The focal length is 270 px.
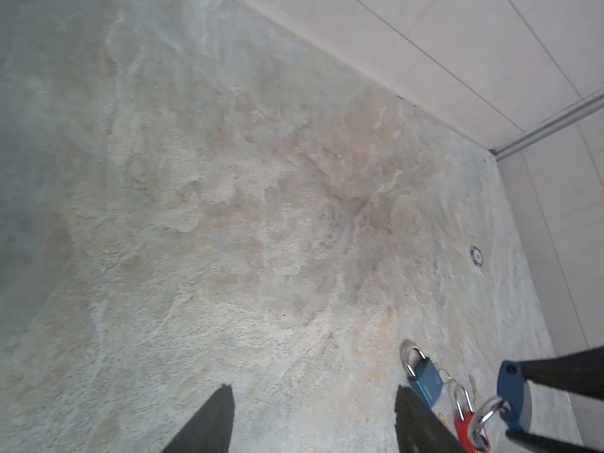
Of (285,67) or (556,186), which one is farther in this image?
(556,186)

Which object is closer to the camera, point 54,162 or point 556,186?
point 54,162

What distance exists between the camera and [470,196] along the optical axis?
1.968 ft

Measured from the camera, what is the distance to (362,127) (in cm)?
45.3

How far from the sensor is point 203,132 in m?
0.296

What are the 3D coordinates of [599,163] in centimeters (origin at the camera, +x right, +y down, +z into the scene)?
(71.1, -13.9, 62.4)

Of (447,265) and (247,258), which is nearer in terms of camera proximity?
(247,258)

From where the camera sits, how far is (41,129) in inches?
8.80

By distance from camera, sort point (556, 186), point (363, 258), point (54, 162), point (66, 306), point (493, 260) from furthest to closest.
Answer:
point (556, 186), point (493, 260), point (363, 258), point (54, 162), point (66, 306)

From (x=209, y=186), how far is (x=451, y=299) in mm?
408

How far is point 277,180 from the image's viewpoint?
32.7 cm

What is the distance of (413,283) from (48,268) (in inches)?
15.93

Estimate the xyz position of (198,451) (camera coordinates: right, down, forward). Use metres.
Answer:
(-0.024, 0.050, 0.062)

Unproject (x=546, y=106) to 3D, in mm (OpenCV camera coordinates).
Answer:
(599, -273, 656)

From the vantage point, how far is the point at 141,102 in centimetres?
27.2

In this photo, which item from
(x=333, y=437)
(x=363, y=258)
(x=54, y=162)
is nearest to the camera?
(x=54, y=162)

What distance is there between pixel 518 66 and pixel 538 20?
9.2 cm

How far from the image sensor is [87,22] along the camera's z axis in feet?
0.893

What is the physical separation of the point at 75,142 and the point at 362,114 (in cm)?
38.4

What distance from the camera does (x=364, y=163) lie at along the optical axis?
0.426 m

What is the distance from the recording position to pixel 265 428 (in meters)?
0.229

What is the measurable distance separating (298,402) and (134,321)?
0.523 ft

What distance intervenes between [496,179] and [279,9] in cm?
65.7
